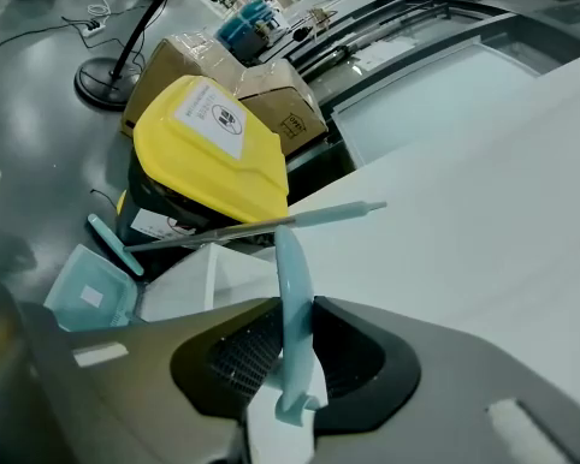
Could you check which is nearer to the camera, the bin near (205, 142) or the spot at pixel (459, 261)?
The spot at pixel (459, 261).
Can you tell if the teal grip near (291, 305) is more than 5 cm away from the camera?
Yes.
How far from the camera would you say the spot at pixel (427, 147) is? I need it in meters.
Approximately 0.293 m.
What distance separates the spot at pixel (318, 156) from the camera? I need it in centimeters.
Approximately 130.7 cm.
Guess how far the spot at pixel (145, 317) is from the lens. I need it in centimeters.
Approximately 44.8 cm.
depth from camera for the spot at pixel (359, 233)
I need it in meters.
Approximately 0.349 m.
